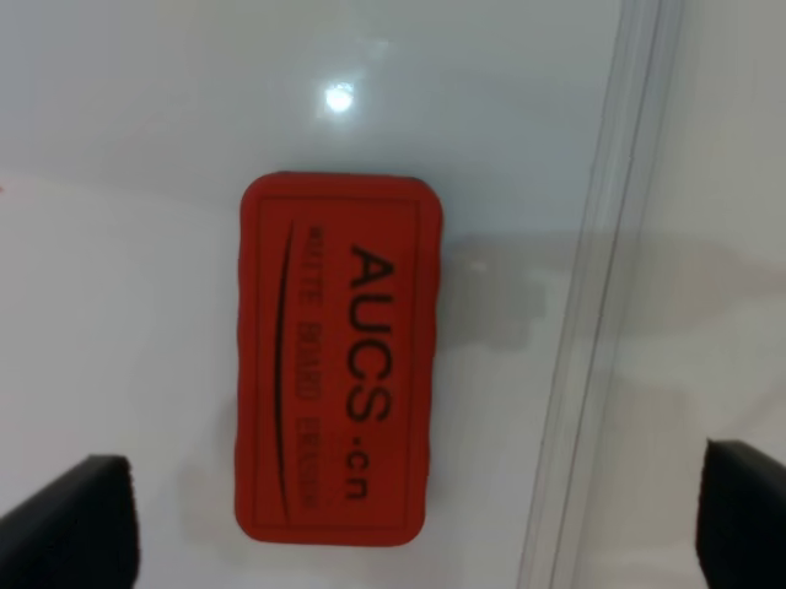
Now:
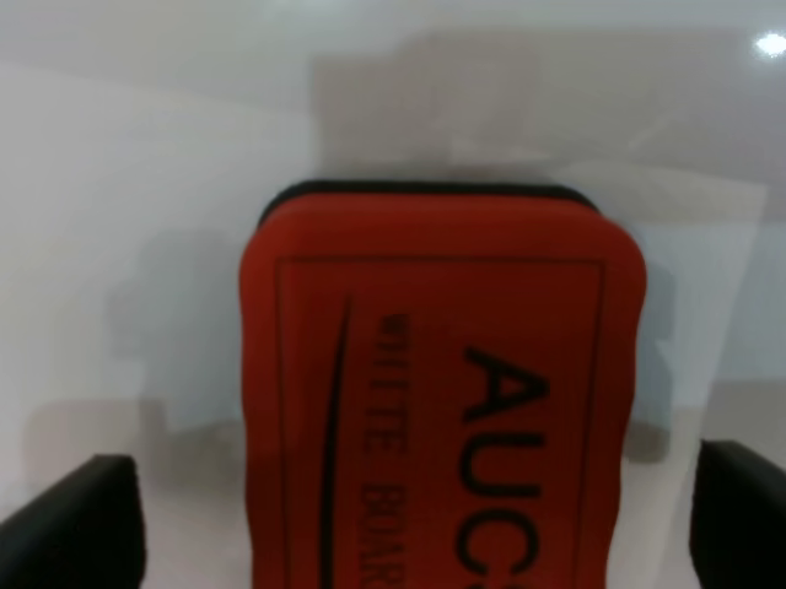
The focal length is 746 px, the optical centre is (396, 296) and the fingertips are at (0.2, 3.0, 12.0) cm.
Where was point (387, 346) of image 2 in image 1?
[312, 244]
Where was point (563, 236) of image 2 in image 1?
[397, 187]
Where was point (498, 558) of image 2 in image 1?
[370, 369]
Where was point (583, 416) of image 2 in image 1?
[411, 284]
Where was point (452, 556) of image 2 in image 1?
[345, 367]
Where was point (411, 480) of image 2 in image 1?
[324, 321]
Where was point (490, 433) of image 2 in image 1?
[365, 294]
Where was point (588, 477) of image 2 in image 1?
[414, 320]
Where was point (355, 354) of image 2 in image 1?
[295, 248]
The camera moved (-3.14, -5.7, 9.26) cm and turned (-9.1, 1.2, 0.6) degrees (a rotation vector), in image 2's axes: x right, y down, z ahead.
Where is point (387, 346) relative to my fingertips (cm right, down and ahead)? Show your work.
Same point in image 1: (312, 244)
Lens distortion: small
Corrected for the turn = (312, 244) rotated by (9.1, -1.2, -0.6) degrees = (293, 123)
Parallax in y = 123 - 346 = -223 px
Pixels from centre = 123 - 296 = -173 px
Depth = (focal length * move down - pixels from centre * move ahead) / parallax = (746 * (-5.7) - (-173) * 9.26) / (-223) = (-4252.2 - (-1601.98)) / (-223) = -2650.22 / (-223) = 11.9 cm
Right of the camera = (x - centre x) * depth / focal length = (387 - 396) * 11.9 / 746 = -0.1 cm
Down from the camera = (y - centre y) * depth / focal length = (346 - 296) * 11.9 / 746 = 0.8 cm
Offset = (right, down, depth) - fingertips = (-0.1, 0.8, 11.9) - (0.2, 3.0, 12.0) = (-0.3, -2.2, -0.1) cm
Between the fingers? no
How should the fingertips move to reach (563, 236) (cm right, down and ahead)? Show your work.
Same point in image 1: (397, 187)
Lens distortion: small
Corrected for the turn = (397, 187) rotated by (9.1, -1.2, -0.6) degrees = (379, 62)
Parallax in x = 379 - 563 = -184 px
Pixels from centre = 379 - 396 = -17 px
Depth = (focal length * move right - pixels from centre * move ahead) / parallax = (746 * (-3.14) - (-17) * 9.26) / (-184) = (-2342.44 - (-157.42)) / (-184) = -2185.02 / (-184) = 11.9 cm
Right of the camera = (x - centre x) * depth / focal length = (563 - 396) * 11.9 / 746 = 2.7 cm
Down from the camera = (y - centre y) * depth / focal length = (236 - 296) * 11.9 / 746 = -1.0 cm
Offset = (right, down, depth) - fingertips = (2.7, -1.0, 11.9) - (0.2, 3.0, 12.0) = (2.5, -4.0, -0.1) cm
Between the fingers? no
